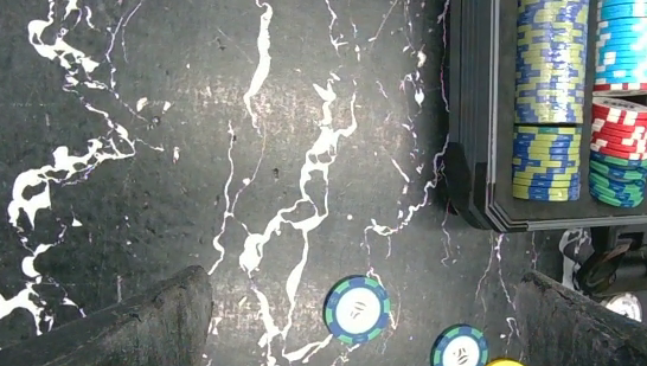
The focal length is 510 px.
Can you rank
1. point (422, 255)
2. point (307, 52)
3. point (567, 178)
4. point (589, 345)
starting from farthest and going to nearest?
point (422, 255) > point (307, 52) > point (567, 178) > point (589, 345)

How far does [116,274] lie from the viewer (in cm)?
25.9

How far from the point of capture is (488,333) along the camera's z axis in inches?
12.68

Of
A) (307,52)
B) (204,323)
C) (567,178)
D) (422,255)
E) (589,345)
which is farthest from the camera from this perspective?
(422,255)

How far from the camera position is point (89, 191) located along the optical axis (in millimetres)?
255

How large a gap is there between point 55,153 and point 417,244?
19.6cm

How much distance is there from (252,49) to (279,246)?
10.5 cm

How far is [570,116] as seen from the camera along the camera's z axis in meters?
0.250

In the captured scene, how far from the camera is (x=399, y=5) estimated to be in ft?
0.969

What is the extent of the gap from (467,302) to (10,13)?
284mm

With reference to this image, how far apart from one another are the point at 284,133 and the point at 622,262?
24.2 centimetres

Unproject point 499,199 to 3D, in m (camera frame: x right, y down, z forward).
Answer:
(0.092, 0.009, 0.261)

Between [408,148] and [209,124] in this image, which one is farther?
[408,148]

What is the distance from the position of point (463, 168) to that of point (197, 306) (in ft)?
0.609

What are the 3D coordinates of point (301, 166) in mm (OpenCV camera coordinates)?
(-11, -9, 283)

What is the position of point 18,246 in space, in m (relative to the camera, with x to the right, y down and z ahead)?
(-0.141, 0.030, 0.247)

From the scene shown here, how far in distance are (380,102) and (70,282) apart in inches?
7.29

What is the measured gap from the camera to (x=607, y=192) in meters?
0.272

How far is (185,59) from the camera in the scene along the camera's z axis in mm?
265

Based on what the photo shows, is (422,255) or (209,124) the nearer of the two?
(209,124)

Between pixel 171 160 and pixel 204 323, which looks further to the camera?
pixel 171 160

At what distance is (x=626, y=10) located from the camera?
0.262 m

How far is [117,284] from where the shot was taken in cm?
25.9
